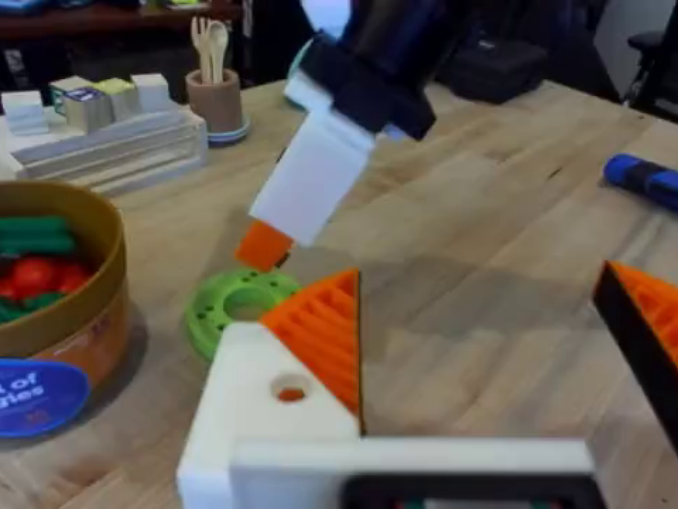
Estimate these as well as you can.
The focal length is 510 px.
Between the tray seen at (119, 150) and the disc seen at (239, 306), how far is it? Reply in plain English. Looks like 22.7 cm.
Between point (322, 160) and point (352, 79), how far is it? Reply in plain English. Looks like 4.1 cm.
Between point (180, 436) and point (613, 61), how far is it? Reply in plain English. Looks like 265.8 cm.
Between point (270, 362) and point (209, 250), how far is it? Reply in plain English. Looks like 34.5 cm.
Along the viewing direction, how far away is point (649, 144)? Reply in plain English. Maybe 72.8 cm.
